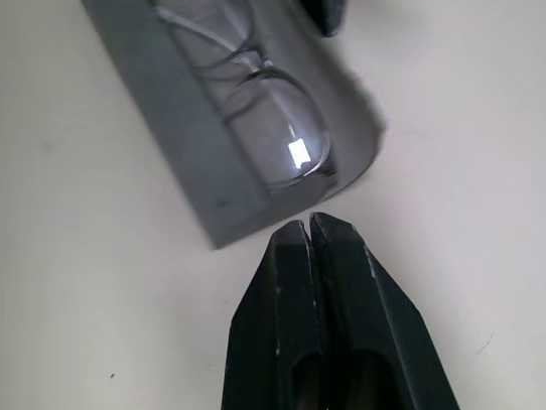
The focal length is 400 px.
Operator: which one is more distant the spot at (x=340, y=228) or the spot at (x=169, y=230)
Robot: the spot at (x=169, y=230)
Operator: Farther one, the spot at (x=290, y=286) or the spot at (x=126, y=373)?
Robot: the spot at (x=126, y=373)
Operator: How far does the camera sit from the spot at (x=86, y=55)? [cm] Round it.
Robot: 18 cm
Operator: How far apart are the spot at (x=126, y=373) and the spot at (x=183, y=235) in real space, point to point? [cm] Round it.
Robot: 5 cm
